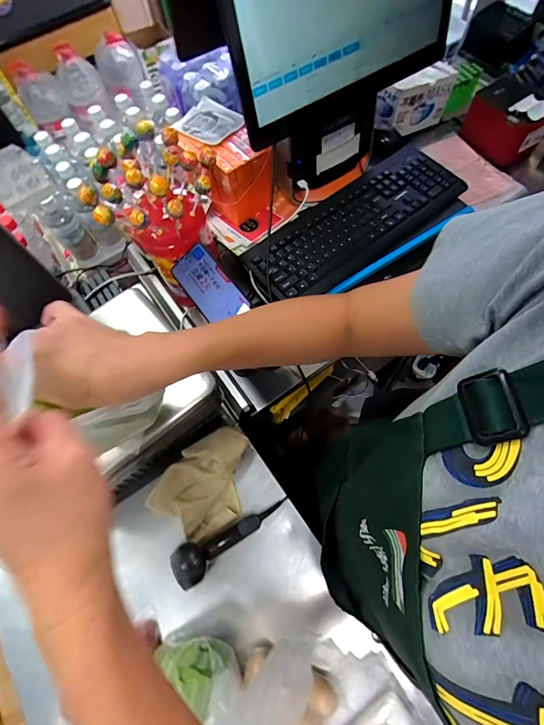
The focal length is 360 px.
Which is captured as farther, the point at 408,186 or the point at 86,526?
the point at 408,186

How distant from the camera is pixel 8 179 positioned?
15.15 inches

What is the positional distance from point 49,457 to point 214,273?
0.448 meters

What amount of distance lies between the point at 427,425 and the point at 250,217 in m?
0.612

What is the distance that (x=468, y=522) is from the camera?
0.646 feet

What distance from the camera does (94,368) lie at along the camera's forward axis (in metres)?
0.272

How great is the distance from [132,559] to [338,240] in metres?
0.674

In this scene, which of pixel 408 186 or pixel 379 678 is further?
pixel 408 186

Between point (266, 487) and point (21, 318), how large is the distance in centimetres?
51.2

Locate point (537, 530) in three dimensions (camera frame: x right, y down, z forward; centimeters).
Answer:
(12.1, 7.6, 16.2)

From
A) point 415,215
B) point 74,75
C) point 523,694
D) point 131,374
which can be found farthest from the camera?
point 74,75

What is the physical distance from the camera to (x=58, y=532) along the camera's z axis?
16.7 centimetres

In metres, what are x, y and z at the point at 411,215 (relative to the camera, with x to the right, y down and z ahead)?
(0.275, -0.289, 0.700)

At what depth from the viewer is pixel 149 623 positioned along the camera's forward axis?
0.570 metres

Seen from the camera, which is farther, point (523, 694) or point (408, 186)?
point (408, 186)

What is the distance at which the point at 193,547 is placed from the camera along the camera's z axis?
55.3 centimetres

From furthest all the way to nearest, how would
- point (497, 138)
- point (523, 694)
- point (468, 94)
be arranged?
point (468, 94), point (497, 138), point (523, 694)

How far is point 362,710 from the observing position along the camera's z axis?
1.641 ft

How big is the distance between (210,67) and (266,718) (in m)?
1.203

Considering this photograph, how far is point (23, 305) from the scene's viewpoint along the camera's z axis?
59.4 centimetres

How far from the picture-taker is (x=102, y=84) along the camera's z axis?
2.167m

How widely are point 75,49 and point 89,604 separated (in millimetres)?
2855

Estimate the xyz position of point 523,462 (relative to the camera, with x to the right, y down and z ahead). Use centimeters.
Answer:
(13.2, 5.3, 18.7)
